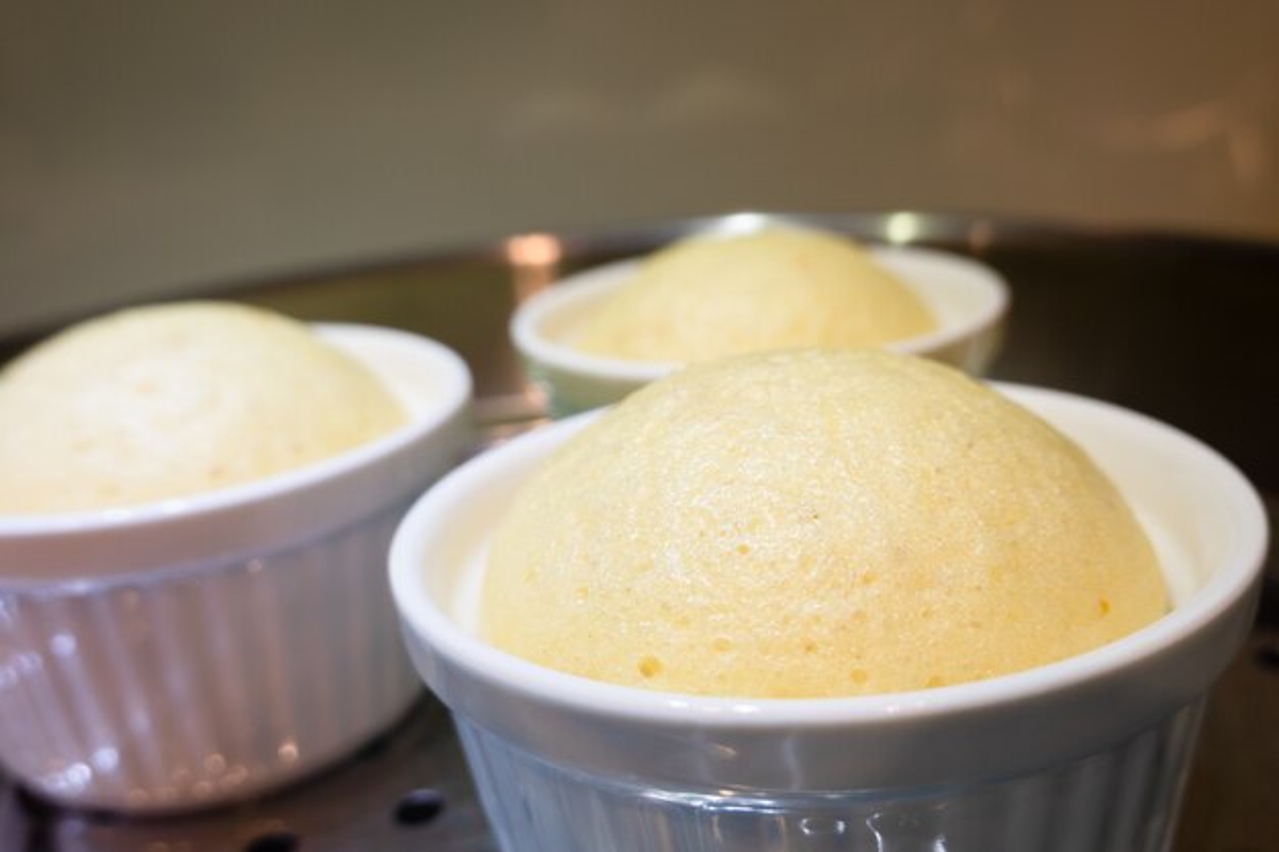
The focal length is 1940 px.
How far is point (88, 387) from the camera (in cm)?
28.6
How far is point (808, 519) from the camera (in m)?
0.212
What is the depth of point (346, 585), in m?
0.285
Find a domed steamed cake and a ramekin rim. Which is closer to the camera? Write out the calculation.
Domed steamed cake: pixel (818, 536), depth ≈ 21.1 cm
Ramekin rim: pixel (814, 707), depth ≈ 18.9 cm
Comparison: 18.9 < 21.1
Closer: ramekin rim
